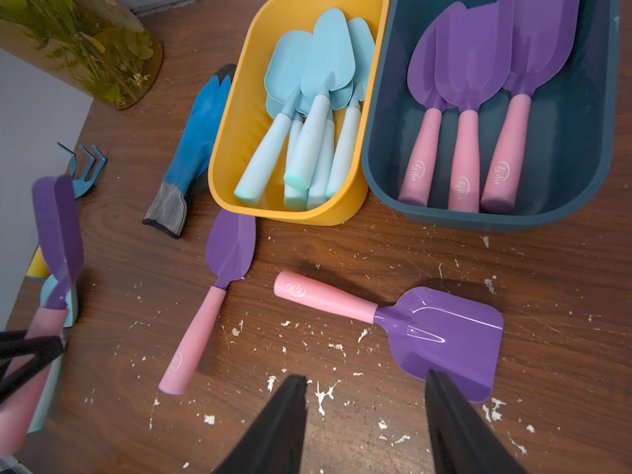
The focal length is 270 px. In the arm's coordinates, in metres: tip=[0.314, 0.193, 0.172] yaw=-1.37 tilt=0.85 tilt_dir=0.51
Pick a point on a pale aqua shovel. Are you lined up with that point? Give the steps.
Pale aqua shovel: at (330, 61)
Going straight down, the gripper lands at: (413, 360)
Offset right in the picture ≈ -0.067 m
Offset up in the picture ≈ 0.283 m
Picture right, in the arm's axes = (cos(yaw), sin(yaw)) = (cos(-1.37), sin(-1.37)) = (0.199, -0.980)
Picture up, in the arm's axes = (-sin(yaw), cos(yaw)) = (0.980, 0.199)
Move = offset right × picture right + offset up × picture up = -0.067 × (0.199, -0.980) + 0.283 × (0.980, 0.199) = (0.264, 0.122) m
Target = tip + move = (0.314, 0.193) + (0.264, 0.122) = (0.578, 0.315) m
Length of the move = √(0.264² + 0.122²) = 0.291 m
Lined up (within 0.02 m)? 0.291 ≥ 0.02, so no
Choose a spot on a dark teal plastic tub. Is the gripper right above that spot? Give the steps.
Dark teal plastic tub: at (569, 139)
Going straight down, the gripper lands at: (413, 360)
Offset right in the picture ≈ 0.140 m
Offset up in the picture ≈ 0.163 m
Picture right, in the arm's axes = (cos(yaw), sin(yaw)) = (cos(-1.37), sin(-1.37)) = (0.199, -0.980)
Picture up, in the arm's axes = (-sin(yaw), cos(yaw)) = (0.980, 0.199)
Move = offset right × picture right + offset up × picture up = 0.140 × (0.199, -0.980) + 0.163 × (0.980, 0.199) = (0.188, -0.105) m
Target = tip + move = (0.314, 0.193) + (0.188, -0.105) = (0.502, 0.088) m
Length of the move = √(0.188² + (-0.105)²) = 0.215 m
Lined up (within 0.02 m)? 0.215 ≥ 0.02, so no
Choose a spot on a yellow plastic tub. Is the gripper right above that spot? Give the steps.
Yellow plastic tub: at (282, 15)
Going straight down, the gripper lands at: (413, 360)
Offset right in the picture ≈ -0.120 m
Offset up in the picture ≈ 0.345 m
Picture right, in the arm's axes = (cos(yaw), sin(yaw)) = (cos(-1.37), sin(-1.37)) = (0.199, -0.980)
Picture up, in the arm's axes = (-sin(yaw), cos(yaw)) = (0.980, 0.199)
Move = offset right × picture right + offset up × picture up = -0.120 × (0.199, -0.980) + 0.345 × (0.980, 0.199) = (0.314, 0.186) m
Target = tip + move = (0.314, 0.193) + (0.314, 0.186) = (0.628, 0.379) m
Length of the move = √(0.314² + 0.186²) = 0.365 m
Lined up (within 0.02 m)? 0.365 ≥ 0.02, so no
